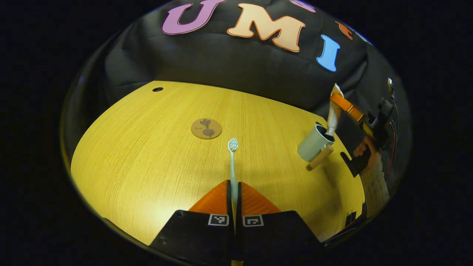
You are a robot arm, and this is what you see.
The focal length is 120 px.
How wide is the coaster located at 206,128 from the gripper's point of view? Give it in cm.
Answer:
Just about 8.4 cm.
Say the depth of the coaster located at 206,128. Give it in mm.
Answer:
Depth: 308 mm.
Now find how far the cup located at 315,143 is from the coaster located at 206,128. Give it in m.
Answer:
Roughly 0.291 m.
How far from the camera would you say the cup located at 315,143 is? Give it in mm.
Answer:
It's about 258 mm away.
